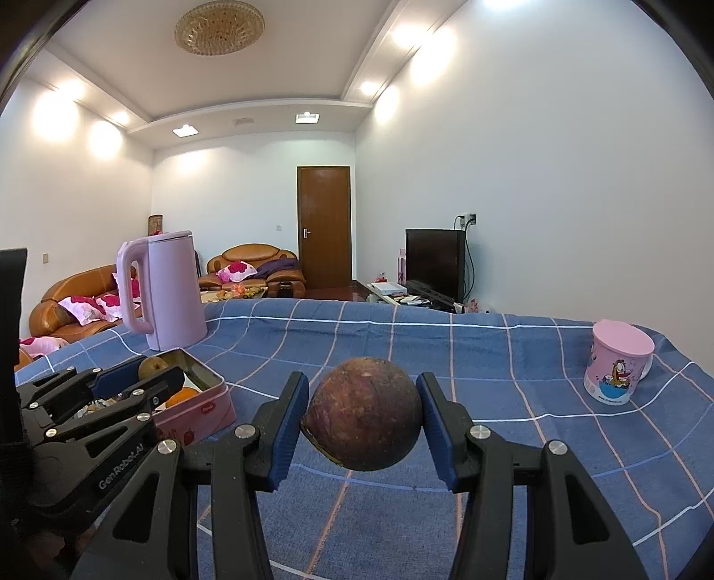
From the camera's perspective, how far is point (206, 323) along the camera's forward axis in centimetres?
51.7

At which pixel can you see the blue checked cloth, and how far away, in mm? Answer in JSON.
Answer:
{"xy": [512, 357], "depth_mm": 343}

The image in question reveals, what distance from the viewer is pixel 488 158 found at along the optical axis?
4.276ft

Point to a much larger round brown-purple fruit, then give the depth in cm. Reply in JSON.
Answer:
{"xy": [364, 412], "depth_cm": 9.0}

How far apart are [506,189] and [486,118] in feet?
1.638

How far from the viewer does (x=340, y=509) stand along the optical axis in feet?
0.519

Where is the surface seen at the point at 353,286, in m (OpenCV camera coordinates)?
(-0.108, -0.343, 4.528)

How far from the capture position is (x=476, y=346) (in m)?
0.365

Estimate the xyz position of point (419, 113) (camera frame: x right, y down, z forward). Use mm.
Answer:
(529, -1708, 1941)

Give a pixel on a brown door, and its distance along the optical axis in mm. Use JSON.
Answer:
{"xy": [323, 225], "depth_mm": 4257}

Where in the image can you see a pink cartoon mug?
(617, 364)

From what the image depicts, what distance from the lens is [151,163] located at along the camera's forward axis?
314.2 centimetres

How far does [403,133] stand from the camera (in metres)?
2.331

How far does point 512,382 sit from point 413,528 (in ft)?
0.806

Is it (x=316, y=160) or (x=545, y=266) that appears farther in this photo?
(x=316, y=160)

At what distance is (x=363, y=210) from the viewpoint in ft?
12.711

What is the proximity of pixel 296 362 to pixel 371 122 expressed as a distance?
380.9 centimetres

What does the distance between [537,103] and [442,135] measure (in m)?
0.936

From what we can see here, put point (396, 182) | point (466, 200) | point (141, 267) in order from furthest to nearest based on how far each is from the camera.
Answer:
point (396, 182) > point (466, 200) > point (141, 267)

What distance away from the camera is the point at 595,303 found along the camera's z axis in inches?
31.50

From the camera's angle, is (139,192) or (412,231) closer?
(412,231)

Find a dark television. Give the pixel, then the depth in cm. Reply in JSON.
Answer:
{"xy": [435, 263], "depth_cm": 180.3}
